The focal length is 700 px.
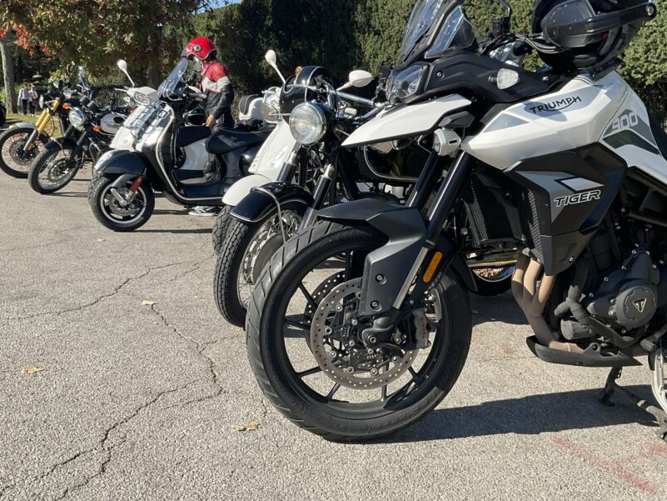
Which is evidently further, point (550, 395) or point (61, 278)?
point (61, 278)

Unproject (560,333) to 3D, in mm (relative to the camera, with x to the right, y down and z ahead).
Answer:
(933, 338, 2896)

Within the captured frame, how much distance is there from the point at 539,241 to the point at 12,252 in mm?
4569

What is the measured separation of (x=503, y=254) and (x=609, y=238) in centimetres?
139

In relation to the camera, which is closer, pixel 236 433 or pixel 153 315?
pixel 236 433

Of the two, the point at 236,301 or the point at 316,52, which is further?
the point at 316,52

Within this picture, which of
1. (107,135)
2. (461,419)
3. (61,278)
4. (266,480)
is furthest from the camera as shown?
(107,135)

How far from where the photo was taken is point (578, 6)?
2.60 meters

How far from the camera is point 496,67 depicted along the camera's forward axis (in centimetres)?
256

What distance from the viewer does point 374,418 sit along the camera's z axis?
2815mm

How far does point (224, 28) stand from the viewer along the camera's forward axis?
1727cm

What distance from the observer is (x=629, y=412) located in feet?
10.7

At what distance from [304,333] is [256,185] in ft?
5.55

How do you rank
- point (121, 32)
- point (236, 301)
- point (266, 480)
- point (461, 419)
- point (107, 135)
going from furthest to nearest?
point (121, 32) → point (107, 135) → point (236, 301) → point (461, 419) → point (266, 480)

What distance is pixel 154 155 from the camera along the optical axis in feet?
22.3

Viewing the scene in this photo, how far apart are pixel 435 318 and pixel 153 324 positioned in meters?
1.97

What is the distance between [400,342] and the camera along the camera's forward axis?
2771mm

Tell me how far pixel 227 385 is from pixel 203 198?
389 cm

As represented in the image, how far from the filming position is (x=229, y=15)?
1742 centimetres

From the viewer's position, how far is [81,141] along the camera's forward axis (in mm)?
8766

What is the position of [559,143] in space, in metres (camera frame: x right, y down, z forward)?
(0.82, -0.39, 2.54)

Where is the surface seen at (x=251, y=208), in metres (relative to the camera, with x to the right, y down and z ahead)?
(-0.42, -0.21, 3.62)

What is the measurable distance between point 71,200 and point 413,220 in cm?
685
